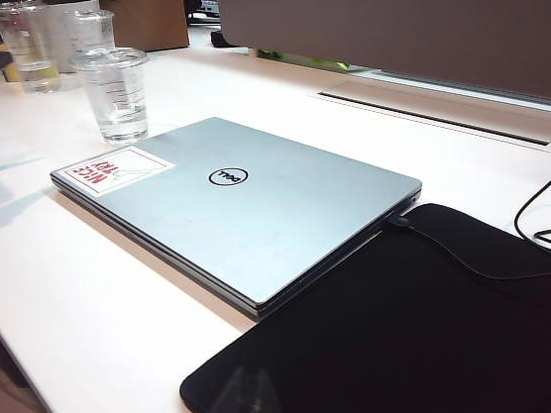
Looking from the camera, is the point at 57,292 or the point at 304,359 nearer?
the point at 304,359

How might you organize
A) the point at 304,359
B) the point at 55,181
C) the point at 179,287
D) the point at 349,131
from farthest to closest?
the point at 349,131
the point at 55,181
the point at 179,287
the point at 304,359

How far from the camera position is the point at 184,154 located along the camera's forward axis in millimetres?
525

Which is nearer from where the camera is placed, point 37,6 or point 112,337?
point 112,337

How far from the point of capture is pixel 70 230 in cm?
43.3

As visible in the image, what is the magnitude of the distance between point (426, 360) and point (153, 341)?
0.578 ft

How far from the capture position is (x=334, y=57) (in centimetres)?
88.1

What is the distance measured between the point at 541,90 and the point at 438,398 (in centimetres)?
55.6

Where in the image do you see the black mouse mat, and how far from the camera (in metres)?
(448, 324), 0.290 metres

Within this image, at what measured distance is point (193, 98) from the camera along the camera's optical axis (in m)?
0.786

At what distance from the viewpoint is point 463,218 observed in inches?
15.72

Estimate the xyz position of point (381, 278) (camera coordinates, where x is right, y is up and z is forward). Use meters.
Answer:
(0.079, -0.054, 0.333)

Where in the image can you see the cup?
(116, 92)

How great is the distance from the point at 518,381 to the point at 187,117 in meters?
0.580

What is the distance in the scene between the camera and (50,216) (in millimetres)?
459

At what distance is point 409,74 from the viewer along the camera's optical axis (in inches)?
30.83

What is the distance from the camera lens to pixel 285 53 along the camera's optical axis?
1.000 meters

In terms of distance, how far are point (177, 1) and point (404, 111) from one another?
0.714m

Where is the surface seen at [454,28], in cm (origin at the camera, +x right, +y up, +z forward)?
(27.4, 27.3, 68.8)
